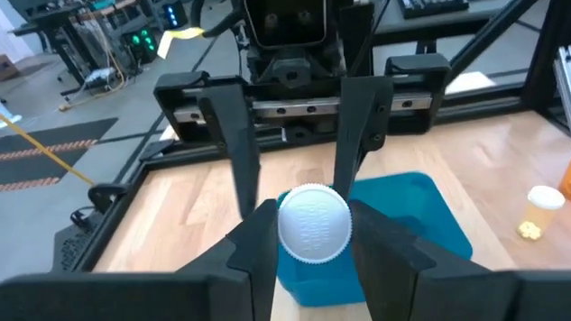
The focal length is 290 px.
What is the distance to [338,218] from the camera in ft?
0.31

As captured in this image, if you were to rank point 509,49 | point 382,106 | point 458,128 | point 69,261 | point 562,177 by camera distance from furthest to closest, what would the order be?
1. point 509,49
2. point 69,261
3. point 458,128
4. point 562,177
5. point 382,106

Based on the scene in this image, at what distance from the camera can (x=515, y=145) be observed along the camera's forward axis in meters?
0.44

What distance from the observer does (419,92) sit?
179 mm

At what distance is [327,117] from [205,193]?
0.35m

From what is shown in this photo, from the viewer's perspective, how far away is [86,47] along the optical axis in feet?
12.23

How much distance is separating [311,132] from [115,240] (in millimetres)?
400

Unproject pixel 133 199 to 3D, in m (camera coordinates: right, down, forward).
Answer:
(-0.274, 0.071, 0.524)

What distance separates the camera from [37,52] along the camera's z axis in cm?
460.8

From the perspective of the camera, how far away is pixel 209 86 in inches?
7.22

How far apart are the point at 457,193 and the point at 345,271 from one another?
0.19 m

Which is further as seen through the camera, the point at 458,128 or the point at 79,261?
the point at 458,128

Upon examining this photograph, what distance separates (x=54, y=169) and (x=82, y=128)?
70.6cm

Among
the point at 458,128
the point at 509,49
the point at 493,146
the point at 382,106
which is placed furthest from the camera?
the point at 509,49

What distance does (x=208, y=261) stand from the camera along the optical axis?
0.207 feet

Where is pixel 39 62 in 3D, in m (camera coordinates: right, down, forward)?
(-3.957, -1.572, 4.696)

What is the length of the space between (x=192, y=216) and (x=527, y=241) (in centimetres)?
44.0

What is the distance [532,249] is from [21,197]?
9.687 feet

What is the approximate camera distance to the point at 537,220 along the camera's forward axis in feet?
1.00

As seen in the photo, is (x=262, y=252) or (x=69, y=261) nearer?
(x=262, y=252)

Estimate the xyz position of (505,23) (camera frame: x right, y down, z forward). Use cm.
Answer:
(31.6, -19.6, 41.3)

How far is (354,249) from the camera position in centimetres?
9.8

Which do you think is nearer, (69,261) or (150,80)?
(69,261)
